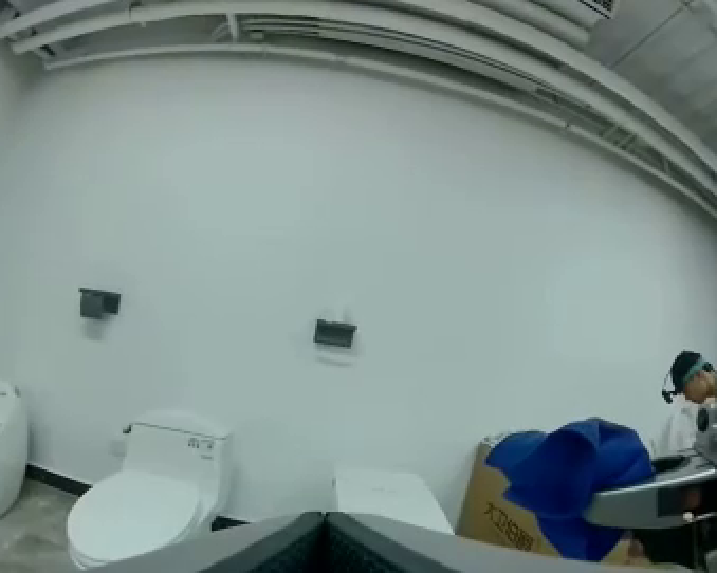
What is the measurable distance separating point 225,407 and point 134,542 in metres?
0.78

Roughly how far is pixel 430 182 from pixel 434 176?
0.04m

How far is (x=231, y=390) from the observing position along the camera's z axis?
51.10 inches

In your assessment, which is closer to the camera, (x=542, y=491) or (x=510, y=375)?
(x=542, y=491)

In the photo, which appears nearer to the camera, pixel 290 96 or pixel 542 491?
pixel 542 491

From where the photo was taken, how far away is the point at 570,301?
62.60 inches

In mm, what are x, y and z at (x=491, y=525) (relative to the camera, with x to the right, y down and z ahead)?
(607, 989, 1084)

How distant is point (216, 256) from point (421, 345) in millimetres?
1020

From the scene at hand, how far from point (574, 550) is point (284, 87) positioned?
195.0 cm

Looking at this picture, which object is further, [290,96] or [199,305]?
[290,96]

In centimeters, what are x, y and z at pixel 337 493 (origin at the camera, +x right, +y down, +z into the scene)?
(-6.5, 73.3, 97.5)

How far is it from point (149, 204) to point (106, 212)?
0.790 feet

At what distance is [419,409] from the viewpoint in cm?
139.7

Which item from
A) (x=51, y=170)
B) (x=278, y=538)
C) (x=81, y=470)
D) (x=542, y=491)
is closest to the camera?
(x=278, y=538)

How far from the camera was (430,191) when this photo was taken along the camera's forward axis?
156.9cm

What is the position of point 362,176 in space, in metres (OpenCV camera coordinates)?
(0.024, -0.523, 1.535)

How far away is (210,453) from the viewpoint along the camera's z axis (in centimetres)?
96.2

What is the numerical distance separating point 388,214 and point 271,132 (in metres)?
0.69

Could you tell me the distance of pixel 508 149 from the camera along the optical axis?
5.526ft

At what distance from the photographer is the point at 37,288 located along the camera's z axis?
1.22 m

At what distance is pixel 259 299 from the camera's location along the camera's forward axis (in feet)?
4.52

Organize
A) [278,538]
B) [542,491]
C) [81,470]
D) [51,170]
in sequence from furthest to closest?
[51,170], [81,470], [542,491], [278,538]

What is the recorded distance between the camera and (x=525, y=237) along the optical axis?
5.263 feet
